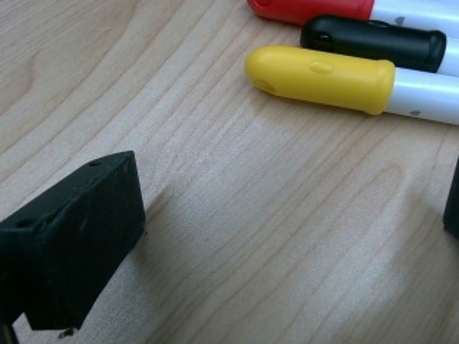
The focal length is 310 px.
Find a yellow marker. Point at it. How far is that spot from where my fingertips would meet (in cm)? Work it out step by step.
Where the fingertips would meet: at (299, 189), depth ≈ 11.2 cm
Yellow marker: at (319, 78), depth ≈ 9.7 cm
Ahead = object depth − fingertip depth = 9.7 − 11.2 = -1.5 cm
Right of the fingertips ≈ 0.5 cm
Down from the fingertips ≈ -3.6 cm
Total distance = √(ahead² + right² + down²) = √((-1.5)² + 0.5² + (-3.6)²) = 3.9 cm
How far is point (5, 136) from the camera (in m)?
0.10
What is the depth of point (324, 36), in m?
0.10
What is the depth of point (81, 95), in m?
0.11
